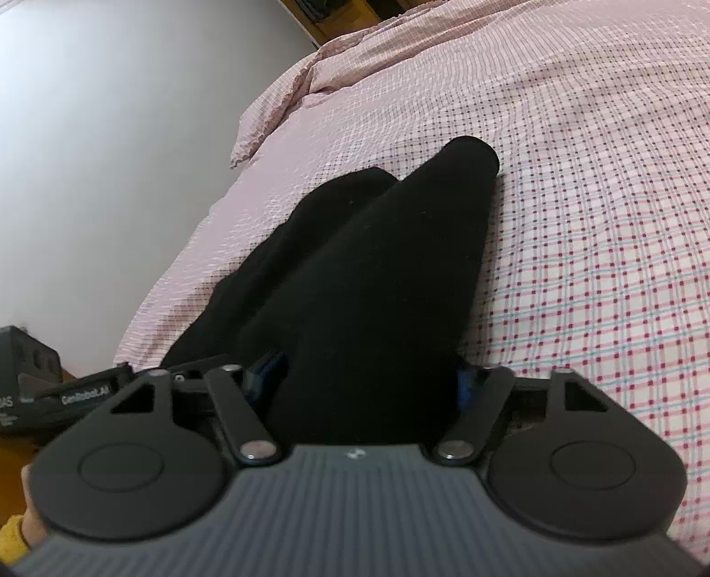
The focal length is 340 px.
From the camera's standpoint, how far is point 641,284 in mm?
99

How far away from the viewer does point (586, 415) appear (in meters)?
0.059

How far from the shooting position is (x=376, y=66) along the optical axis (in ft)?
2.145

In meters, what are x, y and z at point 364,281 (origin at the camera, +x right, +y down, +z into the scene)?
(0.003, -0.002, 0.117)

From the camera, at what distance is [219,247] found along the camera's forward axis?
1.560 feet

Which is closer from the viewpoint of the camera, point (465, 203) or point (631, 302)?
point (631, 302)

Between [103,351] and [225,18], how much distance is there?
259.7cm

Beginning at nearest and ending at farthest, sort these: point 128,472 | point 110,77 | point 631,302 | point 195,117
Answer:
1. point 128,472
2. point 631,302
3. point 110,77
4. point 195,117

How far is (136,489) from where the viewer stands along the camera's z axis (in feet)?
0.132

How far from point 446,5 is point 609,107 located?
71.3 centimetres

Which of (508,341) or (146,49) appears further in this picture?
(146,49)

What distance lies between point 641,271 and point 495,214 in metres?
0.089

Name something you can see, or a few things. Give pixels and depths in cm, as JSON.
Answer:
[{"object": "white wall", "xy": [103, 127], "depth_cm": 130.5}]

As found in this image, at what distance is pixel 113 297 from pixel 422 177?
1.725 metres

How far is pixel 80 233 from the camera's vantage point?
4.073 ft

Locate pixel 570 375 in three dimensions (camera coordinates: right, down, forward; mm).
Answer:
(61, 25, 79)

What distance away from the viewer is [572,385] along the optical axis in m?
0.076

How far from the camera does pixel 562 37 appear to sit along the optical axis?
0.251 m
